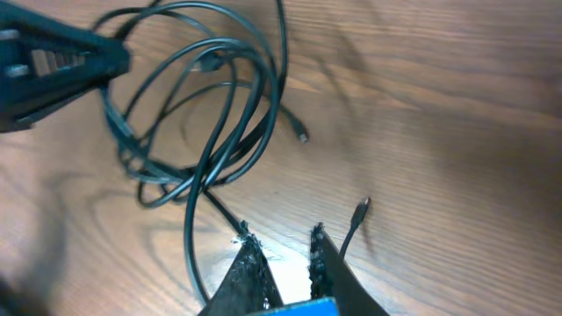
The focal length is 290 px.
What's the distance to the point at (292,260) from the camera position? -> Approximately 28.2 cm.
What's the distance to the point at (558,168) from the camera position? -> Approximately 22.7 cm.
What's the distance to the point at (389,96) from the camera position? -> Approximately 28.8 cm.
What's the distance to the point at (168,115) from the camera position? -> Approximately 38.2 cm.
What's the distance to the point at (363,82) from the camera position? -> Approximately 30.0 cm.
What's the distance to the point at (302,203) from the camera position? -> Approximately 29.2 cm.
